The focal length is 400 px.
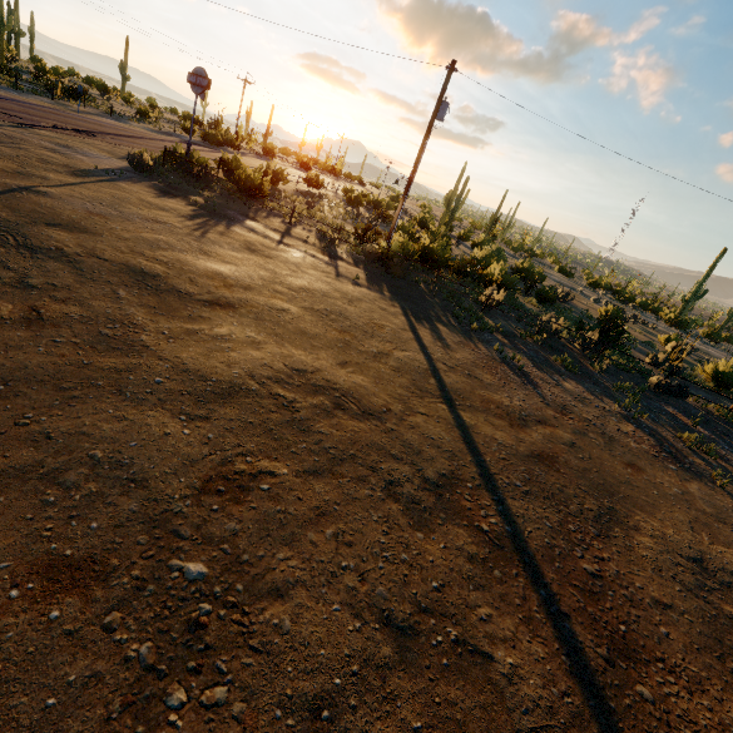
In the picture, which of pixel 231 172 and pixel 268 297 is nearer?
pixel 268 297

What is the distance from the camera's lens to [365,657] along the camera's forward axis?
11.0 ft

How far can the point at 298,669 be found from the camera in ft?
10.1

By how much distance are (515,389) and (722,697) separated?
6931mm

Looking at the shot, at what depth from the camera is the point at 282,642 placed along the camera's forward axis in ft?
10.6

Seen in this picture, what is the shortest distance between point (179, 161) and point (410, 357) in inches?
737

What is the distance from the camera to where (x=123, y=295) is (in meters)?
7.23

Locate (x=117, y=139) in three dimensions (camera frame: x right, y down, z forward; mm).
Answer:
(-13846, -12585, 22029)

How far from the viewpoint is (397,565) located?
430cm

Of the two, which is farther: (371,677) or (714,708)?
(714,708)

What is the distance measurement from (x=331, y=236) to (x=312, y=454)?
14.9 meters

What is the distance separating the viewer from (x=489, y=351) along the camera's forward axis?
12696 millimetres

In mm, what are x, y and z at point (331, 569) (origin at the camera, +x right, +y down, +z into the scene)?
(-349, 2010, 3962)

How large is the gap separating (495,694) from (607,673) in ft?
4.75

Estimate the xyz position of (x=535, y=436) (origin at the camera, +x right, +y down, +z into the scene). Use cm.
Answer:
(354, 147, 847)

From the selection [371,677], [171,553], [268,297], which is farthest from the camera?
[268,297]

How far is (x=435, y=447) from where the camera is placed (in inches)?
260

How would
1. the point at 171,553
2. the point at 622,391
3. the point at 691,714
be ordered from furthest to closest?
the point at 622,391 → the point at 691,714 → the point at 171,553

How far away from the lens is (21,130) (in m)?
15.8

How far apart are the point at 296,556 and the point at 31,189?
11.7 m

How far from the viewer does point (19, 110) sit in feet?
62.6

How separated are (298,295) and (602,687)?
31.1 feet

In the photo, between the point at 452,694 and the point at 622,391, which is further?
the point at 622,391
